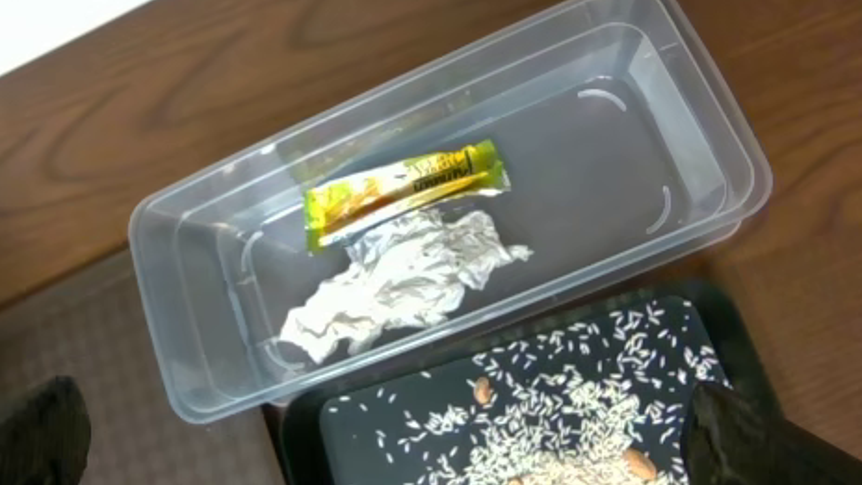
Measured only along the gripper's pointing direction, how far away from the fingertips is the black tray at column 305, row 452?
8.8 inches

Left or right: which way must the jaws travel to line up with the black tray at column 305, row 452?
left

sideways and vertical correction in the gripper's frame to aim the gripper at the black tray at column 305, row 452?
left 1.9 inches, down 9.5 inches

